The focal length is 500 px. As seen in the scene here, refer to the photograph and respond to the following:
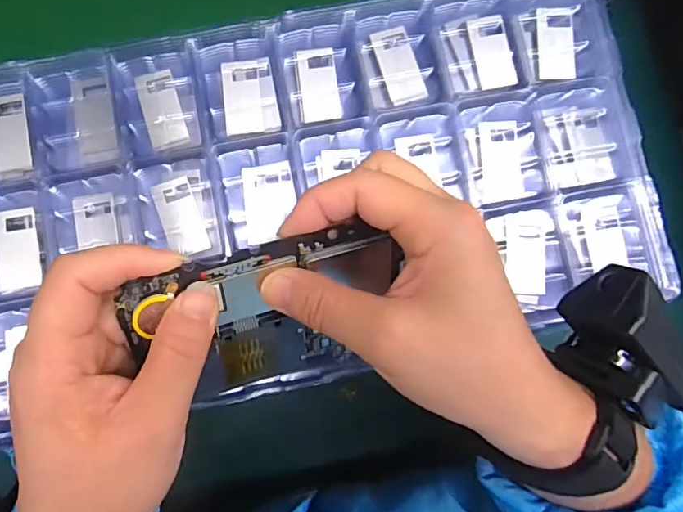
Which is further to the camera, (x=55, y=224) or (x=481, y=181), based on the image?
(x=481, y=181)

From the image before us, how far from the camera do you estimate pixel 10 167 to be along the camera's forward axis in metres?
0.262

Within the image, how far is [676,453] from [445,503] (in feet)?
0.338

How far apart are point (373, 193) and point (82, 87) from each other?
0.198 m

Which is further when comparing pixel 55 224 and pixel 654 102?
pixel 654 102

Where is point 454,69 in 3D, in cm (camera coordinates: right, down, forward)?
(6.6, -11.3, 30.4)

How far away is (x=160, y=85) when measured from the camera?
0.279 m

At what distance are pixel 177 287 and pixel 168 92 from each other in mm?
146

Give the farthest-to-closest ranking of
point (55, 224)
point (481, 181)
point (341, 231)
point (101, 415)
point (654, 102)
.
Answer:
point (654, 102) > point (481, 181) > point (55, 224) > point (341, 231) > point (101, 415)

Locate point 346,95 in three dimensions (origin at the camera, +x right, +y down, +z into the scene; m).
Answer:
(0.001, -0.094, 0.289)

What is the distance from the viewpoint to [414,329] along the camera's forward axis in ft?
0.580

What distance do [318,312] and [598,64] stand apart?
23.6 cm

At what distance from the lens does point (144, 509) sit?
0.609 ft

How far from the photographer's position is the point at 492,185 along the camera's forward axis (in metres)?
0.296

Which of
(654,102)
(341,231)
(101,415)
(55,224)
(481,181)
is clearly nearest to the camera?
(101,415)

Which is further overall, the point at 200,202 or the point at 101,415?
the point at 200,202

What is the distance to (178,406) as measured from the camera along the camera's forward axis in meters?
0.180

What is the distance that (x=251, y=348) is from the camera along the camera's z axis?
218 millimetres

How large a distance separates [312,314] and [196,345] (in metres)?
0.045

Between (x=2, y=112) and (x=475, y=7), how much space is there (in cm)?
28.5

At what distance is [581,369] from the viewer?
220 mm

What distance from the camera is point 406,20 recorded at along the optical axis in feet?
0.968

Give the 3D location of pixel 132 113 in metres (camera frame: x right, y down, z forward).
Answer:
(-0.121, -0.082, 0.272)
